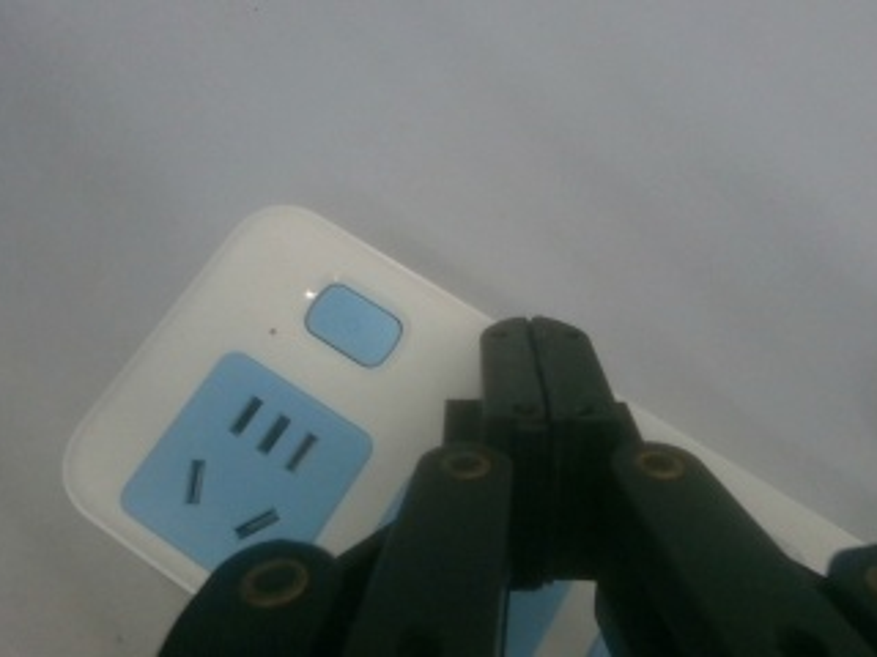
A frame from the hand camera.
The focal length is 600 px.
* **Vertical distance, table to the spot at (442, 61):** 0.0in
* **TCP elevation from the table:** 1.2in
